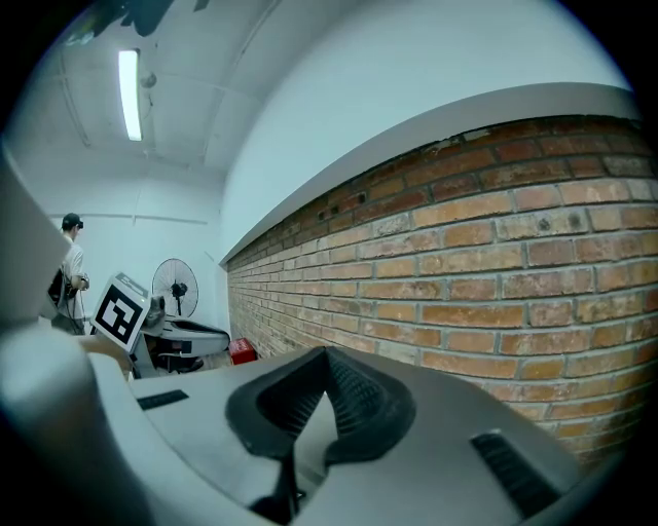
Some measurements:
Operator: If you stretched a string from the surface at (390, 151) straight to the surface at (385, 322), how long would it be? I need it in inches.
Robot: It comes to 17.5 inches.
Operator: Please compute the straight-line distance between the surface at (260, 305) and the surface at (208, 153). I need it in inches.
Robot: Somewhere around 99.6 inches.
Operator: Hey, which is nearer the camera, the surface at (260, 305) or the surface at (212, 289)?
Robot: The surface at (260, 305) is in front.
